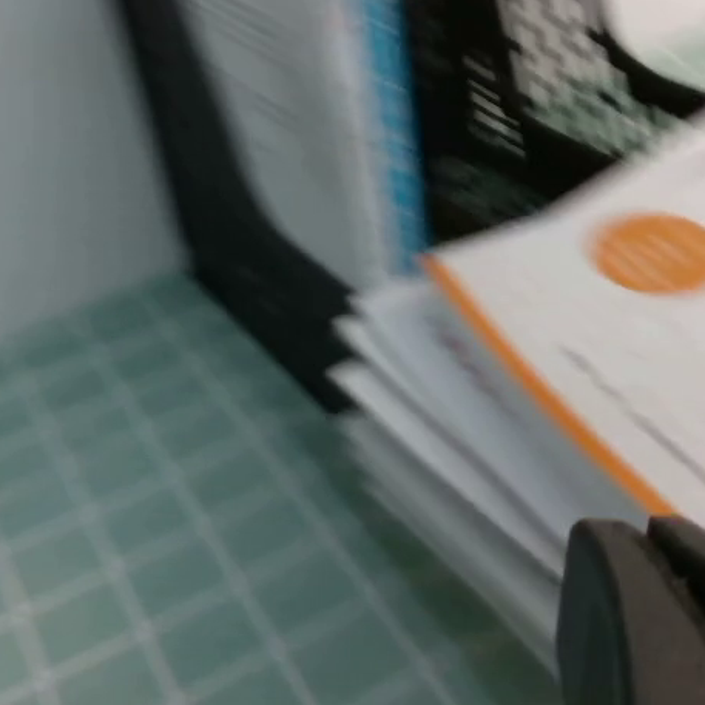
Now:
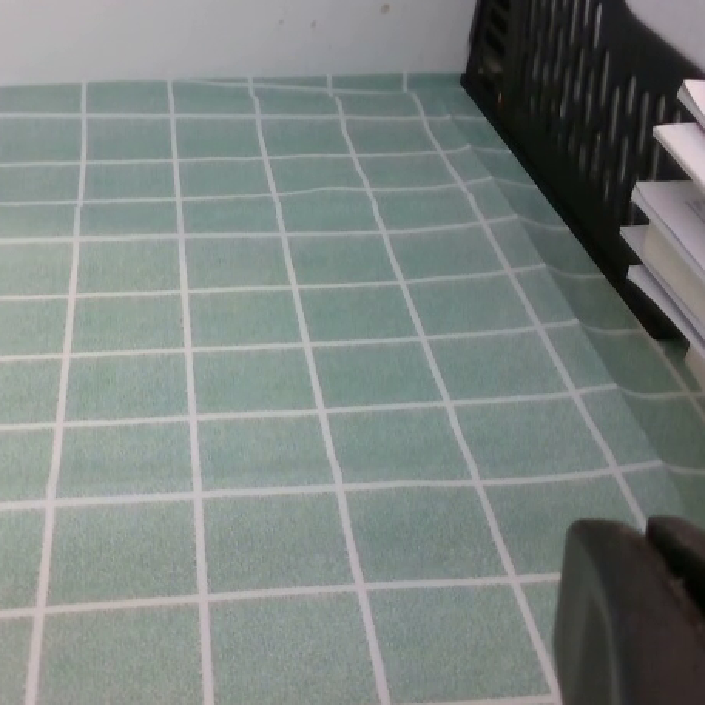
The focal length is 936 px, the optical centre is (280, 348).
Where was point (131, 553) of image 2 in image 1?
out of view
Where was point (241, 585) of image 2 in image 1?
out of view
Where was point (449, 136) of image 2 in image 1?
[193, 348]
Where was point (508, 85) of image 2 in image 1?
[226, 291]
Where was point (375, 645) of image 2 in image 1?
out of view
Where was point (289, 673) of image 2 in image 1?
out of view
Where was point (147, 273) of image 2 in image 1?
out of view
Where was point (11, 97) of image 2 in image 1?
out of view
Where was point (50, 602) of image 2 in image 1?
out of view
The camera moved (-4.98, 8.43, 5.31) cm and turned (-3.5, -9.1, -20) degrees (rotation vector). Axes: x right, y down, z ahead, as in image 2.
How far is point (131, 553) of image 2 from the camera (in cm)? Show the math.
In image 1: out of view, so can't triangulate
Depth ≈ 30.8 cm
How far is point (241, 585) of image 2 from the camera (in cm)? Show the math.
In image 1: out of view, so can't triangulate
Depth ≈ 29.9 cm
